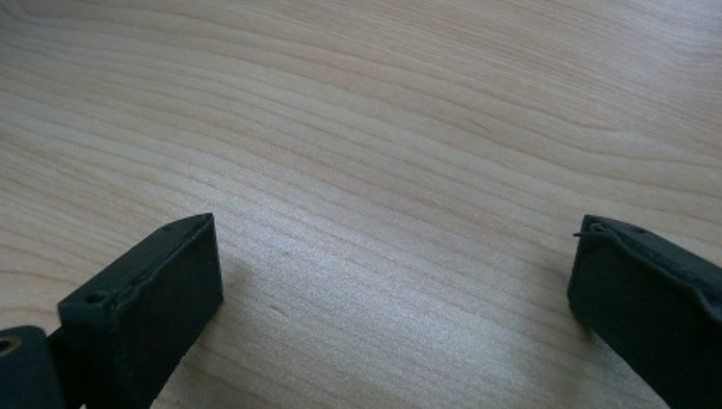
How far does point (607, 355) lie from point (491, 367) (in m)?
0.029

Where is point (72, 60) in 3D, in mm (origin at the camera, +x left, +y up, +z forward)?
(107, 53, 136)

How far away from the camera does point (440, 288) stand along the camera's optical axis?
3.84 inches

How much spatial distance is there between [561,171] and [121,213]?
132 mm

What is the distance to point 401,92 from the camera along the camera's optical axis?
0.419 ft

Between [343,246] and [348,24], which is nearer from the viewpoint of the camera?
[343,246]

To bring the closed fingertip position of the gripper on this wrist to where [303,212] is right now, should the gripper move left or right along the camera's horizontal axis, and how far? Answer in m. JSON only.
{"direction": "left", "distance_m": 0.025}

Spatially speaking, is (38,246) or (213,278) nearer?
(213,278)

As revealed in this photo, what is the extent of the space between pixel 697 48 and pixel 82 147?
21.9 cm

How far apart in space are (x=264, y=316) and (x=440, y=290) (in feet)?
0.151

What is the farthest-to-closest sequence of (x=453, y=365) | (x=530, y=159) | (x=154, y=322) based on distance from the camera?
(x=530, y=159) > (x=453, y=365) > (x=154, y=322)

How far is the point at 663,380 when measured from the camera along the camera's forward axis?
0.206 feet

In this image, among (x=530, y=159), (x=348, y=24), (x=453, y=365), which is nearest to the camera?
(x=453, y=365)

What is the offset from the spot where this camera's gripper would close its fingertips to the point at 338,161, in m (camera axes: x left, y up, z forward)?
(0.016, 0.020, 0.003)

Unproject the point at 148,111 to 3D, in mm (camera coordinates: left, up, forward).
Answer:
(72, 31, 125)

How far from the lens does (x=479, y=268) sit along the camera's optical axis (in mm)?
100

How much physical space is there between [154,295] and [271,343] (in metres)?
0.038

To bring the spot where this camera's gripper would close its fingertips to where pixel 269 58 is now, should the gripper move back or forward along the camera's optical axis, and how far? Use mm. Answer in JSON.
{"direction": "forward", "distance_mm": 23}

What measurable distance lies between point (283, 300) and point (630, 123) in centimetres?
12.3

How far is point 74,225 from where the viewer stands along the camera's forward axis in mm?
106

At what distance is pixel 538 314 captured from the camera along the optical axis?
0.094 meters

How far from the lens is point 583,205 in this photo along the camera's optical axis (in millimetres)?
108

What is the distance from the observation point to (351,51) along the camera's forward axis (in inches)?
5.39

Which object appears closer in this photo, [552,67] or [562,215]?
[562,215]

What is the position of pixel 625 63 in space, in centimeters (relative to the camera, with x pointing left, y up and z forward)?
(-9.7, 5.1, 13.4)

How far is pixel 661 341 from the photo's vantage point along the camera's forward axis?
6.2 cm

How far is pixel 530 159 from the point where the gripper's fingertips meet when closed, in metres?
0.049
